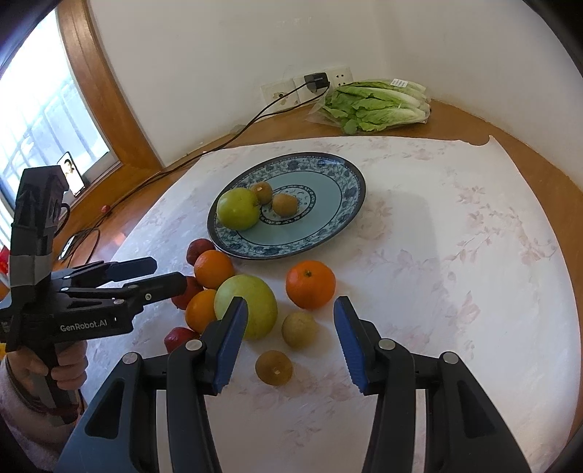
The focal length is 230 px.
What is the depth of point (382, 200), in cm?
21.8
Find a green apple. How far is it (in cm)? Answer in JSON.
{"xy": [237, 207], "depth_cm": 20.6}
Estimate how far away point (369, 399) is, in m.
0.109
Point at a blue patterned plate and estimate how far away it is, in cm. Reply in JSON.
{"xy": [328, 187], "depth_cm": 24.5}
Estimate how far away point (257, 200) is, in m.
0.222
